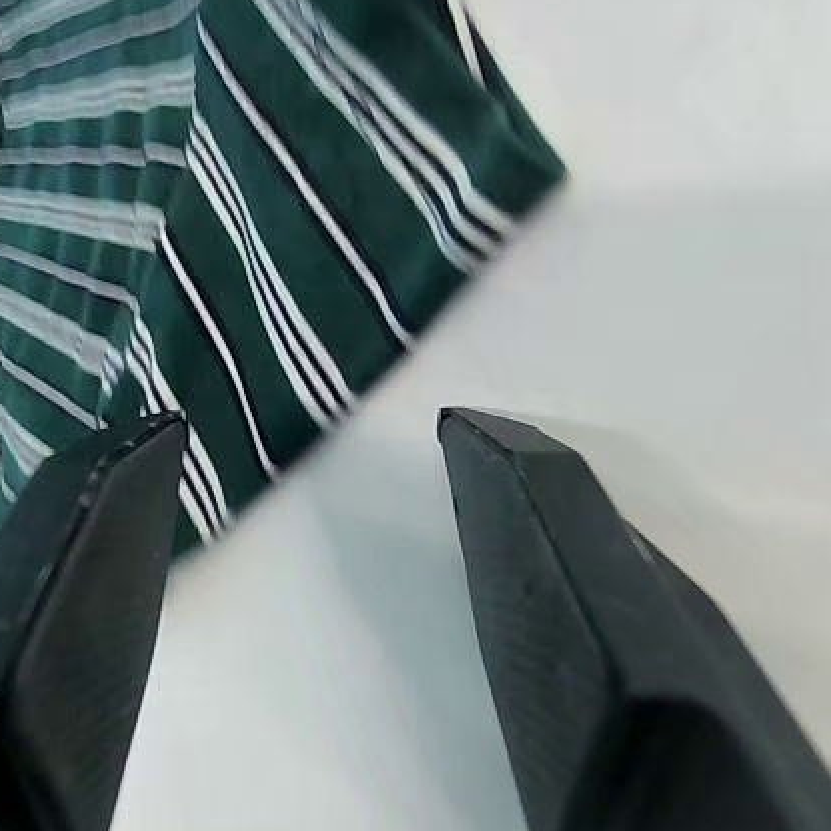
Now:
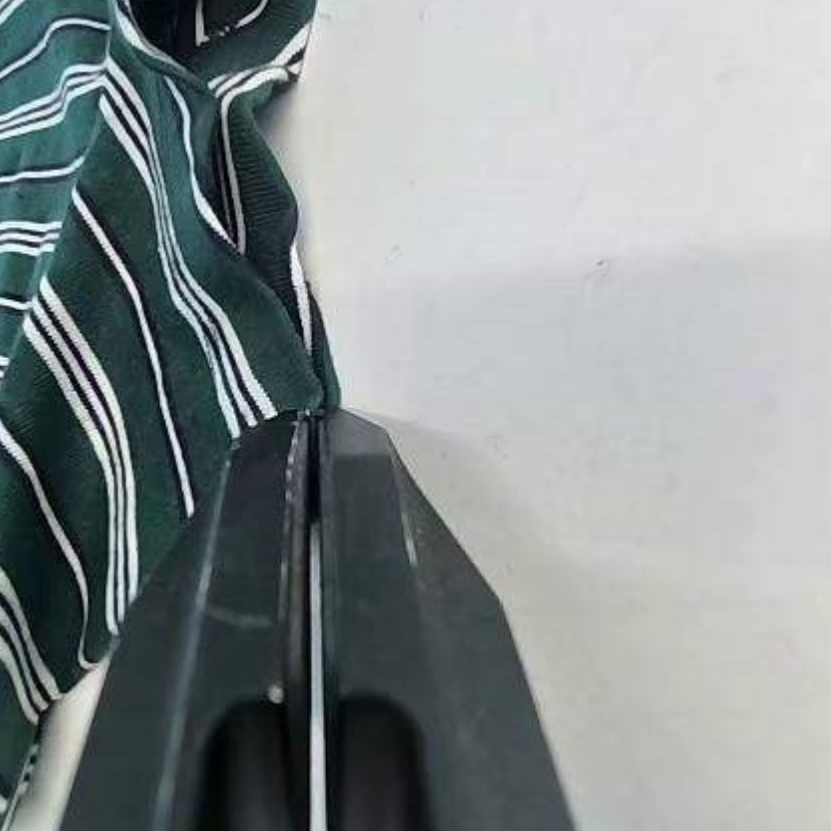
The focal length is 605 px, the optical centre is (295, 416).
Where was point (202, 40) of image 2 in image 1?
out of view
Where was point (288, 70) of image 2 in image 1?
out of view
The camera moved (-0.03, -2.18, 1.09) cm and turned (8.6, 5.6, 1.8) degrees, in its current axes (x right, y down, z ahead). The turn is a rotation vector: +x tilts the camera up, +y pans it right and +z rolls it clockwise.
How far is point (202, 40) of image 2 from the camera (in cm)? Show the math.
Same point in image 1: out of view, so can't triangulate
Estimated depth ≈ 13.3 cm
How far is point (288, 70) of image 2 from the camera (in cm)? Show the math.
Same point in image 1: out of view, so can't triangulate
Estimated depth ≈ 12.2 cm
